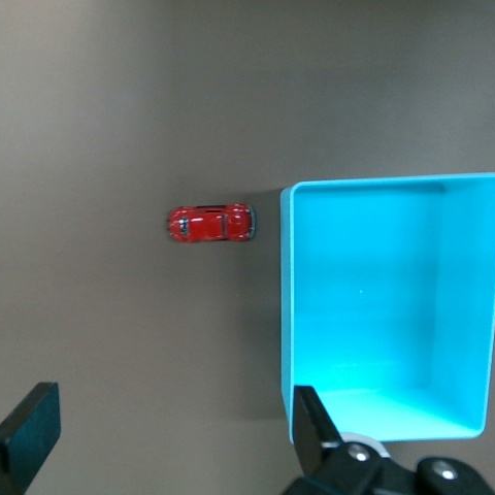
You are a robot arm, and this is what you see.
1. Is the gripper going to be short of the blue box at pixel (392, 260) even after moving 20cm in the direction it points? Return a boolean.
True
2. If I wanted my jaws lined up with the blue box, how far would I slide sideways? Reply in plain English.
To line the gripper up with the blue box, it needs to move 25.9cm to the right.
3. Need depth of the glossy red toy from the camera. Reply in plain English.
Looking through the camera, the glossy red toy is about 49.8cm away.
4. Tell me how to nudge the arm so it's aiming right at the glossy red toy. Reply in plain English.
To face the glossy red toy head-on, the hand should translate 4.1cm to the right and 5.4cm up.
